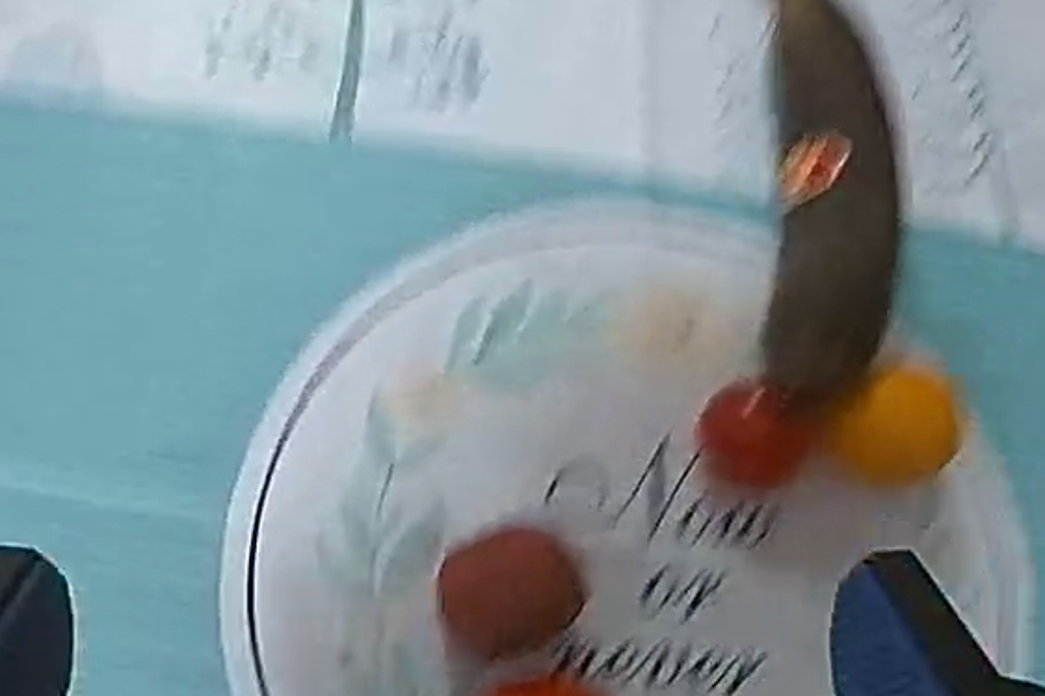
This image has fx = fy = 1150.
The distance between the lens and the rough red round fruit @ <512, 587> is 0.229 m.
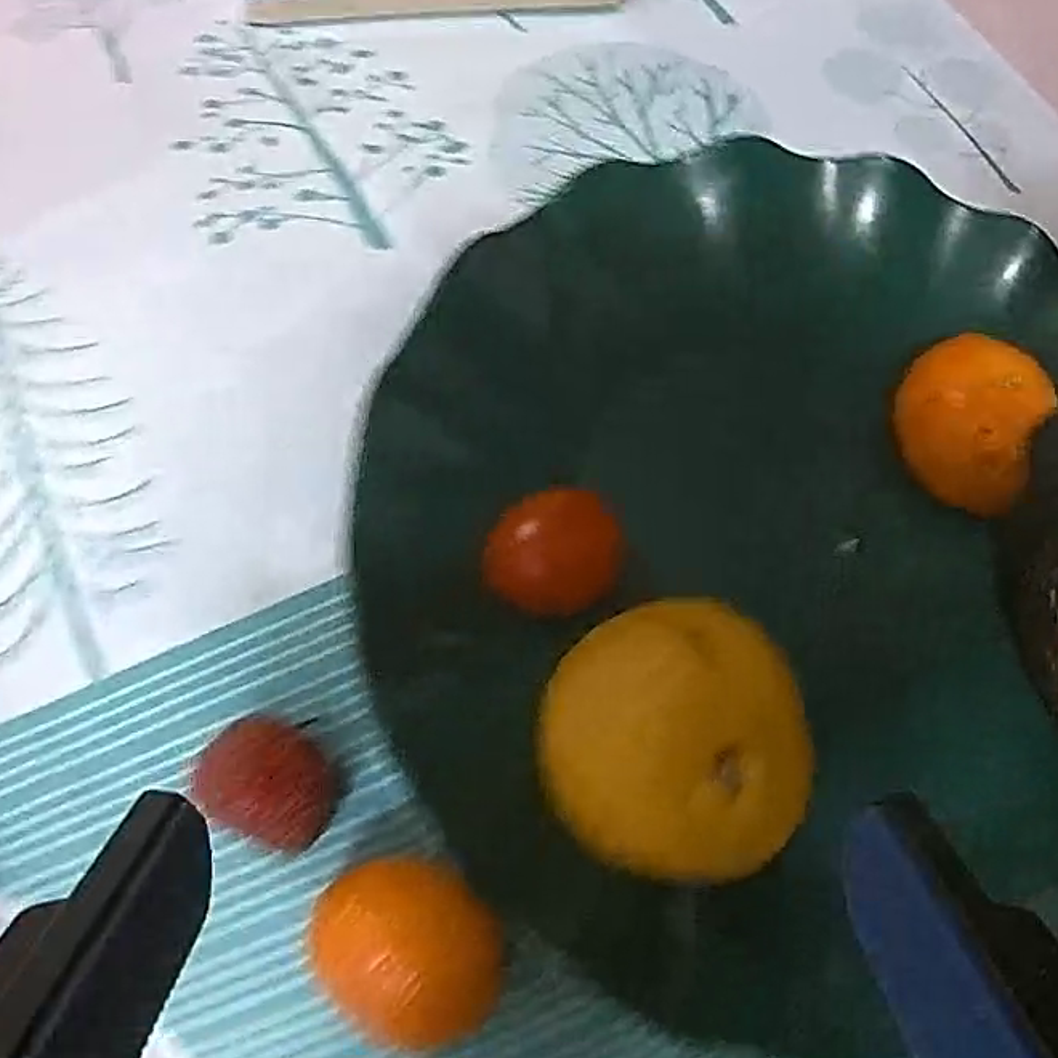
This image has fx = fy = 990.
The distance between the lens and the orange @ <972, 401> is 0.217 m.
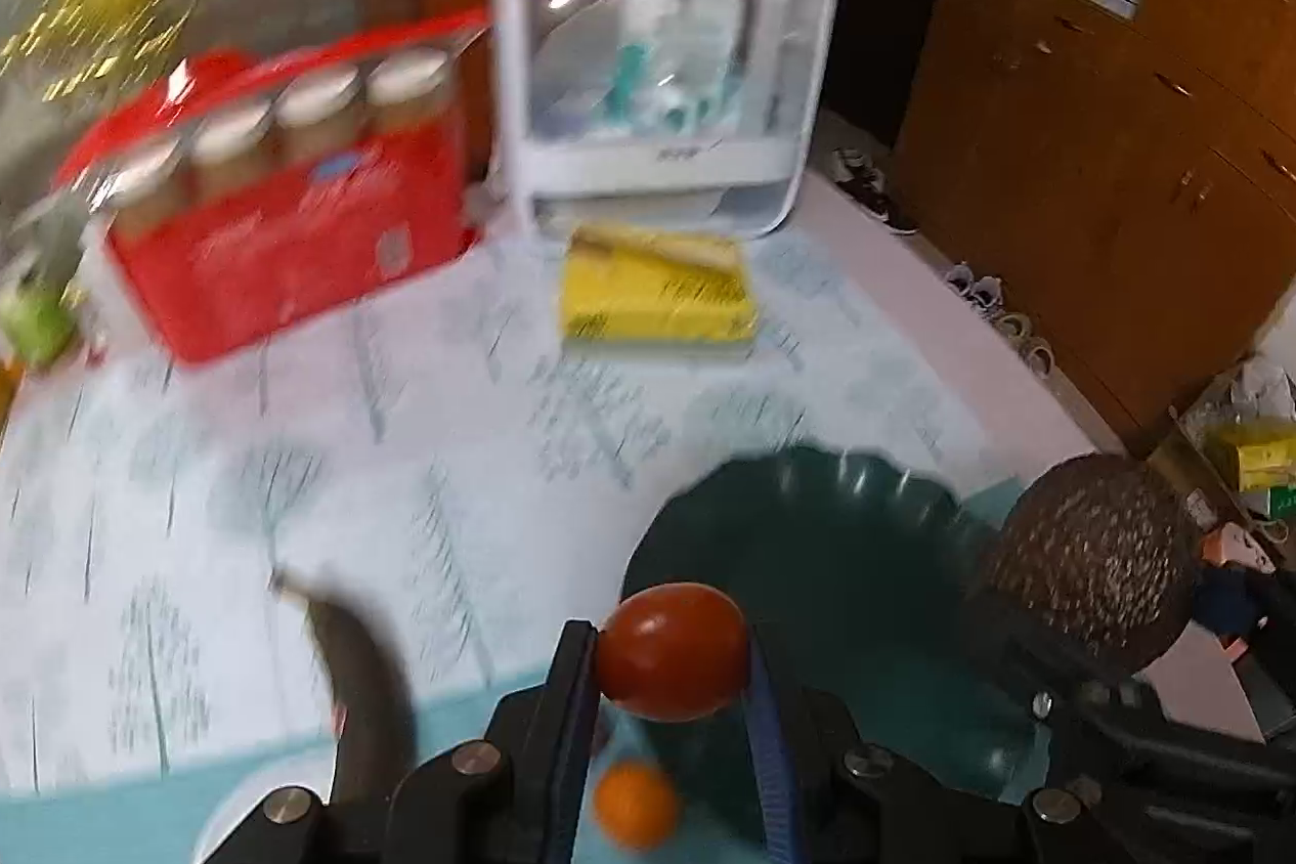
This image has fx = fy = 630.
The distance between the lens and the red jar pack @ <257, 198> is 0.334 m.
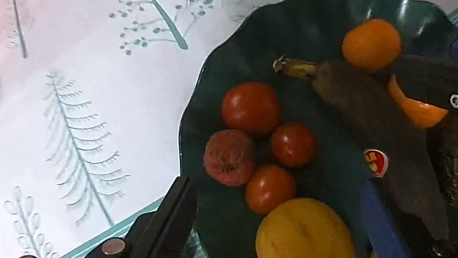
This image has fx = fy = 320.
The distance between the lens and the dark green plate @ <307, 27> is 0.225 m.
